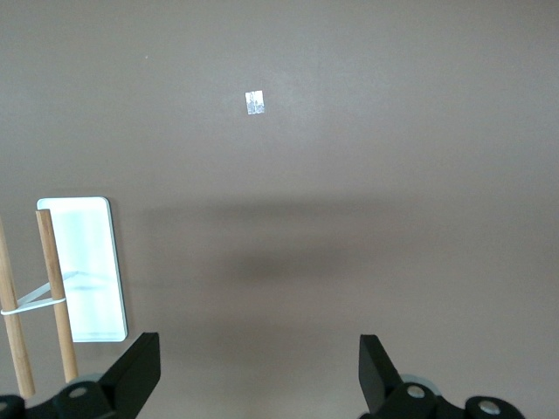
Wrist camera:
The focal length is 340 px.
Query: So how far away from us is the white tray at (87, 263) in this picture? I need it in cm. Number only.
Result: 52.7
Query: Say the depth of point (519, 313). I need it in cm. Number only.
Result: 53.7
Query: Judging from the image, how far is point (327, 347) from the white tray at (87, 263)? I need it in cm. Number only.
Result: 40.6
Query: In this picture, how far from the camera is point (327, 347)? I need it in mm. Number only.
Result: 556
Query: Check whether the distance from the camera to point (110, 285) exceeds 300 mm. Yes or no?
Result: yes
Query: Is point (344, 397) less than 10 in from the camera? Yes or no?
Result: no
